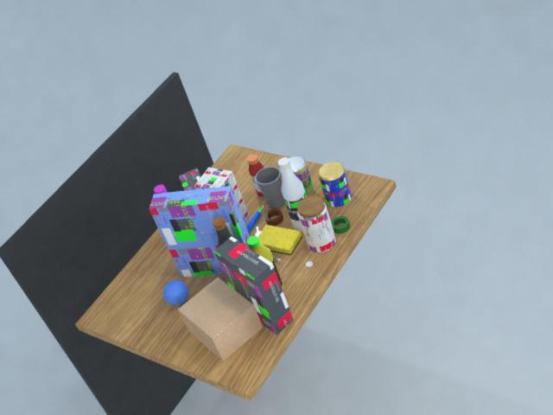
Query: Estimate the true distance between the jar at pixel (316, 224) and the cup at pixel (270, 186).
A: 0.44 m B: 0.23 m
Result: B
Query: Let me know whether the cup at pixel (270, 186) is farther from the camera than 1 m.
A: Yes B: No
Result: A
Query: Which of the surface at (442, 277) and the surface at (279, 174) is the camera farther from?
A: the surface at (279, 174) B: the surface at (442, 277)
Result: B
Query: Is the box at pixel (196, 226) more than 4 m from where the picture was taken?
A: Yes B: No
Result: B
